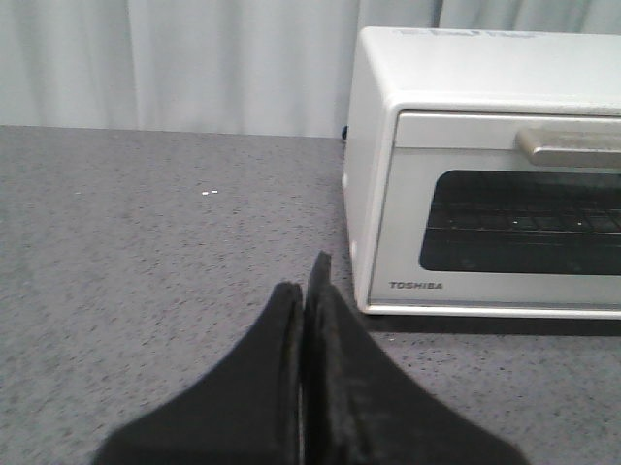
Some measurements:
[request] Order the surface at [32, 142] and the surface at [600, 323] by distance to the camera: which is closest?
[reply] surface at [600, 323]
